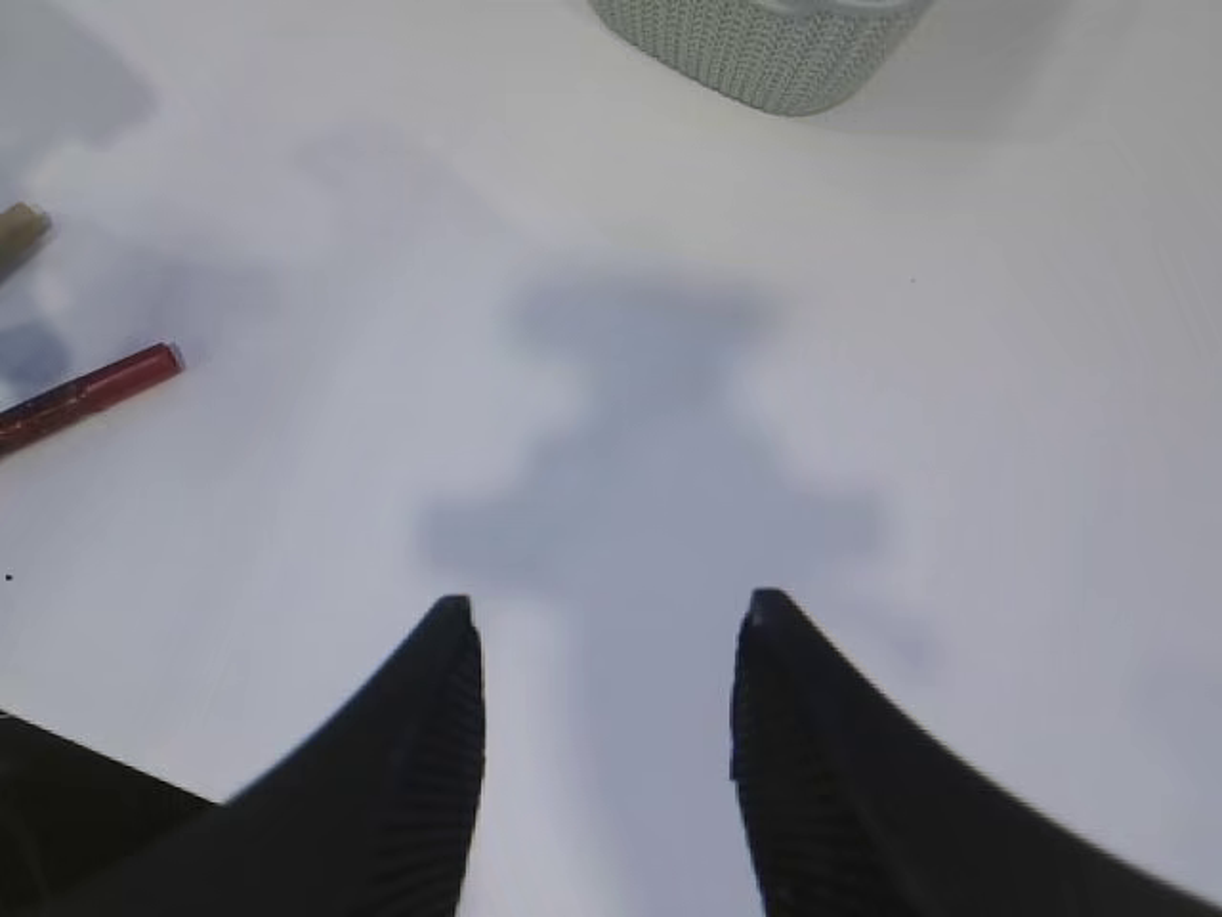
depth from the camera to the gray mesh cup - 344 mm.
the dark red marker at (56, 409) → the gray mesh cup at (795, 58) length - 294 mm.
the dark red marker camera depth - 336 mm.
